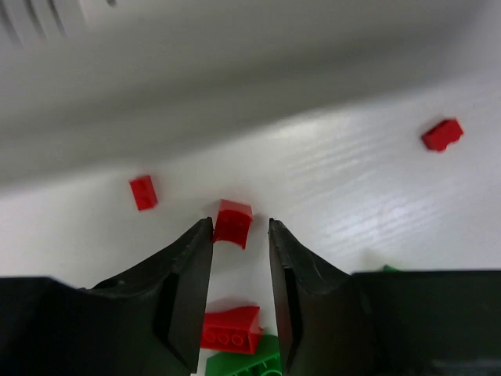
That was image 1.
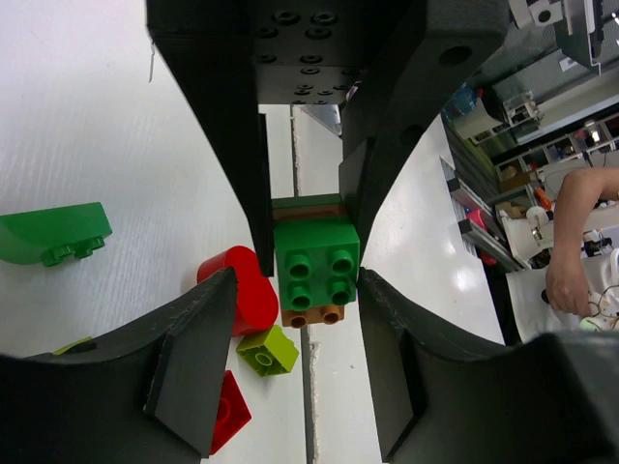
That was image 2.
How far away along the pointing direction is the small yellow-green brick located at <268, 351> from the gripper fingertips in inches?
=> 1.1 inches
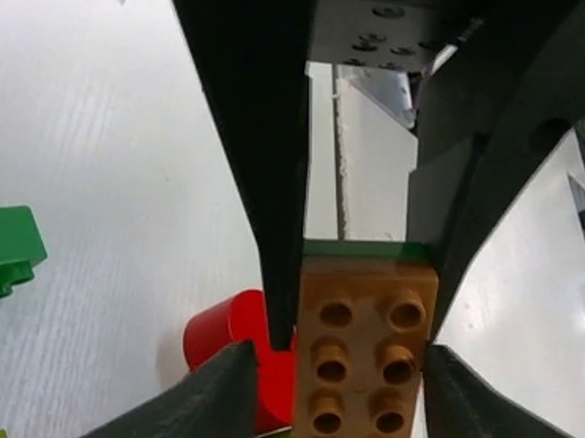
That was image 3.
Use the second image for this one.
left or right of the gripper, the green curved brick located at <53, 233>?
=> left
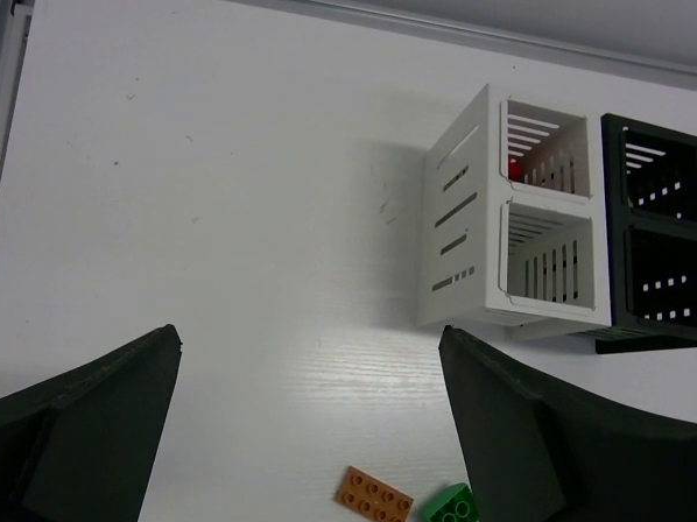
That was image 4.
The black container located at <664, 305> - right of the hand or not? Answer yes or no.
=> yes
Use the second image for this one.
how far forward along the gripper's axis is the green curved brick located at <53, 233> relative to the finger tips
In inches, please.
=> 1.5 inches
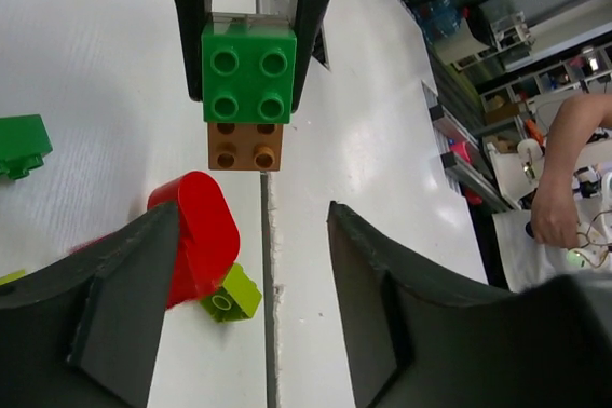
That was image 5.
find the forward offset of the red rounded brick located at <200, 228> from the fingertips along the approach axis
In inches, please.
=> 2.1 inches
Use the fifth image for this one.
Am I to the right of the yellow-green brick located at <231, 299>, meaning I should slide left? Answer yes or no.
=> yes
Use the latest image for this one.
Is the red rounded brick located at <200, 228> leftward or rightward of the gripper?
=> left
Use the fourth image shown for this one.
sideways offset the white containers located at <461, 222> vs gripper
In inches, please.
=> right by 4.7 inches
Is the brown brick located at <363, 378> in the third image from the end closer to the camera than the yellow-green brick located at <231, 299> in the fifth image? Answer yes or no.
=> yes
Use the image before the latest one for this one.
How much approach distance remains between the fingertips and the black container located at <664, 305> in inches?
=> 6.4 inches
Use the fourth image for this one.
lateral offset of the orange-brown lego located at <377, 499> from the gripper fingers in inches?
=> right by 1.9 inches
